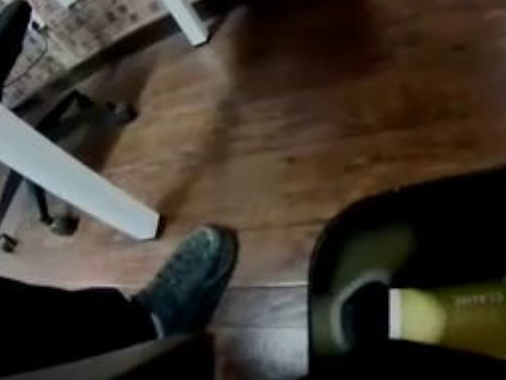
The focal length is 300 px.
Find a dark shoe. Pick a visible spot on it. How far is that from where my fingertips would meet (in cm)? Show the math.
Where the fingertips would meet: pixel (262, 332), depth ≈ 10.7 cm
Dark shoe: pixel (184, 277), depth ≈ 44.4 cm
Ahead = object depth - fingertip depth = 44.4 - 10.7 = 33.7 cm
Right of the fingertips ≈ -14.3 cm
Down from the fingertips ≈ 8.1 cm
Straight-line distance = sqrt(ahead^2 + right^2 + down^2) = sqrt(33.7^2 + (-14.3)^2 + 8.1^2) = 37.5 cm
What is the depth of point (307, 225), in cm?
49.5
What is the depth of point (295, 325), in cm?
42.3
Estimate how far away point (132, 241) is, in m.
0.62
